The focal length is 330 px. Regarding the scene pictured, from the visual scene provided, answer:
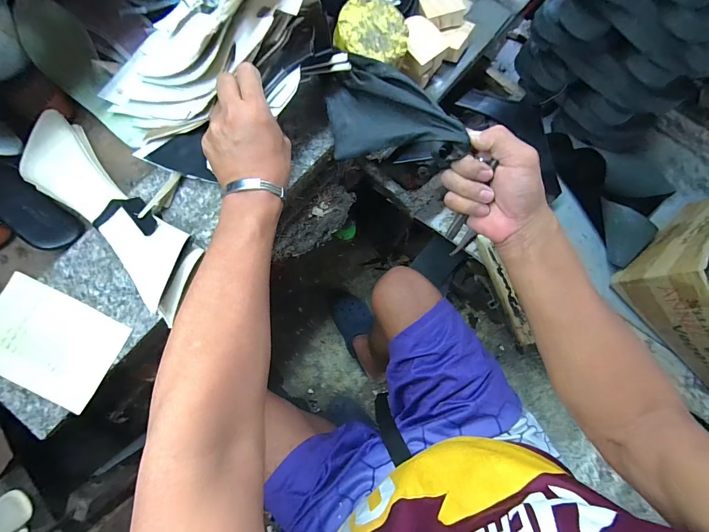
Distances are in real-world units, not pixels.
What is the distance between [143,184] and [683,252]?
0.792 meters

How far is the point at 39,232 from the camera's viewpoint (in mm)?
419

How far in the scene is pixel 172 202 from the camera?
17.11 inches

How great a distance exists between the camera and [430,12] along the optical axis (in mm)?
468

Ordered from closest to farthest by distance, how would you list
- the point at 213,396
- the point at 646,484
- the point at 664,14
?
the point at 213,396, the point at 646,484, the point at 664,14

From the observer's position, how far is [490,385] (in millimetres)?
503

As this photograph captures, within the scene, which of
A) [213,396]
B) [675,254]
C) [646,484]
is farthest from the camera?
[675,254]

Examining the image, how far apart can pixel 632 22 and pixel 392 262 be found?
753mm

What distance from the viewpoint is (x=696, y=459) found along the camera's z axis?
0.833ft

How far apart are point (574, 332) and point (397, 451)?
0.340 m

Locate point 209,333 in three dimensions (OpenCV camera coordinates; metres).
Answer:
(-0.108, 0.051, 0.246)

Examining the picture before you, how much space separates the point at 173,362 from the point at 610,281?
2.317ft

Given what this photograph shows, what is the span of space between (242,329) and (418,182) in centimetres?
43.1

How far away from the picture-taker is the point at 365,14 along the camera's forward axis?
1.339 feet

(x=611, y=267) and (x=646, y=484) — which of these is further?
(x=611, y=267)

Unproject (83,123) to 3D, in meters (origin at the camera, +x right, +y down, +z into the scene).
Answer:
(-0.384, -0.202, 0.466)

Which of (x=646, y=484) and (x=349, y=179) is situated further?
(x=349, y=179)

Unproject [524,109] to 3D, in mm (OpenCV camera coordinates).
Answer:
(292, -268, 565)

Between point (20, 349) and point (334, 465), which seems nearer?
point (20, 349)

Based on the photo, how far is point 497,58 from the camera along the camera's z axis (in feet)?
2.304

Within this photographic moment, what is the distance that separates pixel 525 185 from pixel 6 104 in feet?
2.300

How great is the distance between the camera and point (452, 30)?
0.480 metres

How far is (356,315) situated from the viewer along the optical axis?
3.300 feet
